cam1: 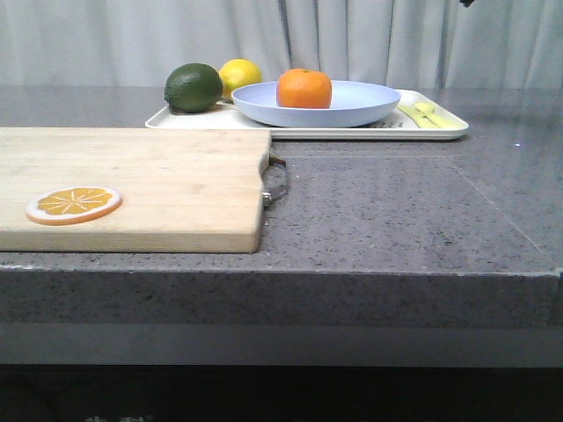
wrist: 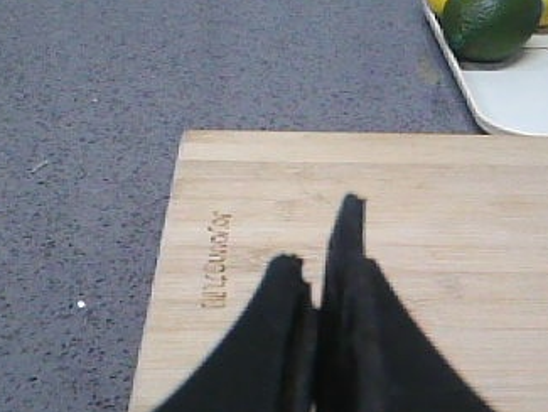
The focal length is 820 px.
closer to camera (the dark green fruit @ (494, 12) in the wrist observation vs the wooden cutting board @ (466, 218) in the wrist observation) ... the wooden cutting board
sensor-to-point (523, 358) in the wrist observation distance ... 0.33 metres
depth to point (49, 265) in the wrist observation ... 0.40 metres
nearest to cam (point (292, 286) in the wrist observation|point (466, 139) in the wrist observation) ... point (292, 286) in the wrist observation
